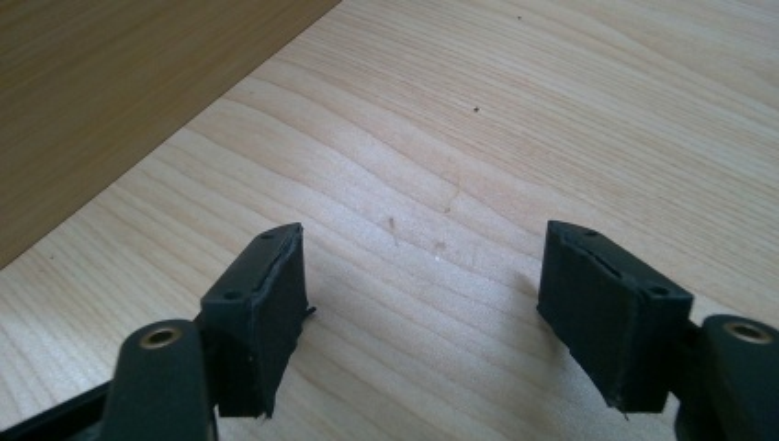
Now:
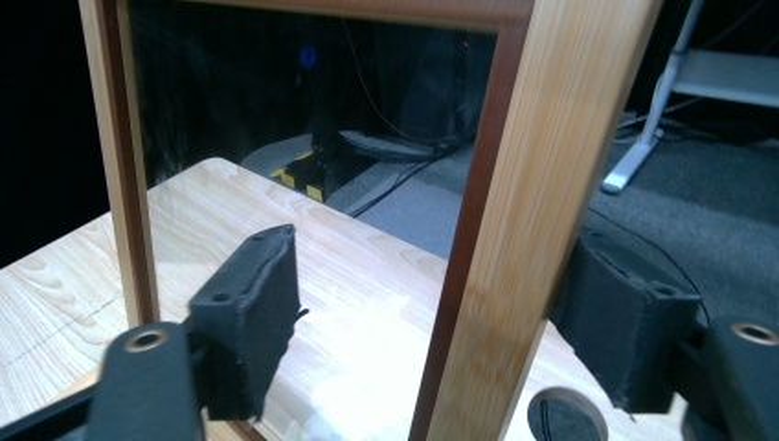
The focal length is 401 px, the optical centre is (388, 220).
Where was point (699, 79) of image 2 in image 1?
out of view
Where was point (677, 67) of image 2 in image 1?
out of view
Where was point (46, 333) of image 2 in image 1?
out of view
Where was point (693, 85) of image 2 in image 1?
out of view
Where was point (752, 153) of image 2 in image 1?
out of view
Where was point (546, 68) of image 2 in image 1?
out of view
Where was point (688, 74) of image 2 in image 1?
out of view
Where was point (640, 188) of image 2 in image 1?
out of view
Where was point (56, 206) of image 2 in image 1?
out of view
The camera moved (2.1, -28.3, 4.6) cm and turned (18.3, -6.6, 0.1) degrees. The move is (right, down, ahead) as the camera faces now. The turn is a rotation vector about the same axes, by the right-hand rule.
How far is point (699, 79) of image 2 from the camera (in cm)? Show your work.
Same point in image 1: out of view, so can't triangulate
Estimated depth: about 138.0 cm
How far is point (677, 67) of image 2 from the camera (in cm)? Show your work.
Same point in image 1: out of view, so can't triangulate
Estimated depth: about 137.9 cm
